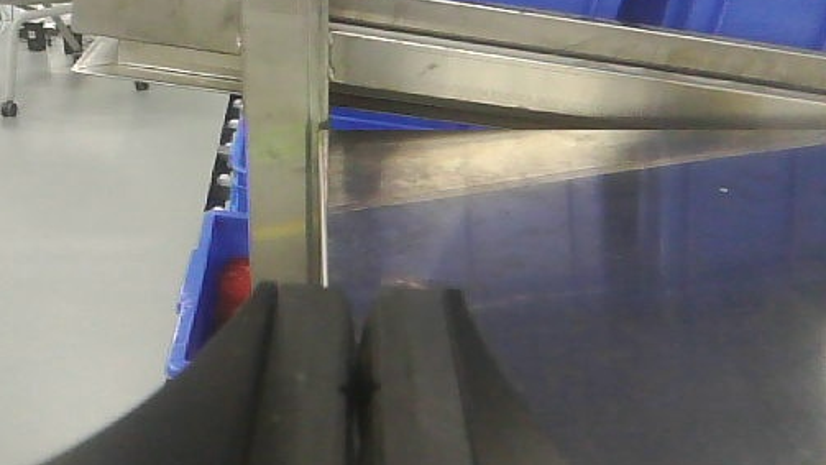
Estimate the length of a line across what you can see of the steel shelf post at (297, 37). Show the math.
Physical size ≈ 6.4 cm
Edge pixels: (242, 37), (329, 37)
Size in pixels = 329 - 242 = 87 px
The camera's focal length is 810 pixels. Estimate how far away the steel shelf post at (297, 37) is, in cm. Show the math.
Depth = focal length × physical size / size in pixels = 810 × 6.4 / 87 = 59.6 cm
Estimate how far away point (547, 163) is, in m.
0.547
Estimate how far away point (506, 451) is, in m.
0.079
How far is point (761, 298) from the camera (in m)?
0.393
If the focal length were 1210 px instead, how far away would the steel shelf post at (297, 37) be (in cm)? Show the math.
Depth = focal length × physical size / size in pixels = 1210 × 6.4 / 87 = 89.0 cm
